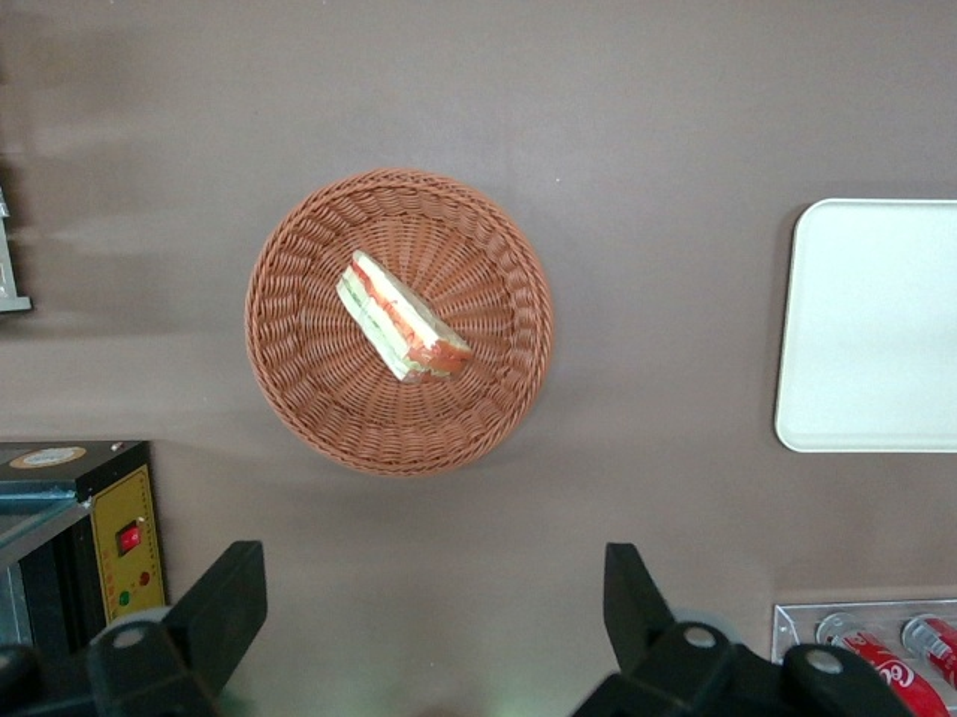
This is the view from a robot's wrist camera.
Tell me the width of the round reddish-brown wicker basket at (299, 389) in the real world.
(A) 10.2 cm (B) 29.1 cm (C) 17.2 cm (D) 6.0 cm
B
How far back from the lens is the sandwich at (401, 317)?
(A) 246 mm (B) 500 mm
B
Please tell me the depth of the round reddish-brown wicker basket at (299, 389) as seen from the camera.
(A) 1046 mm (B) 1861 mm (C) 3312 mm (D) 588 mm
D
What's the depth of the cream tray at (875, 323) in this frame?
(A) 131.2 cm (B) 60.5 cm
B
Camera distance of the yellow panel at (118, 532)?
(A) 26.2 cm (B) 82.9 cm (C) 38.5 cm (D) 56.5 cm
D
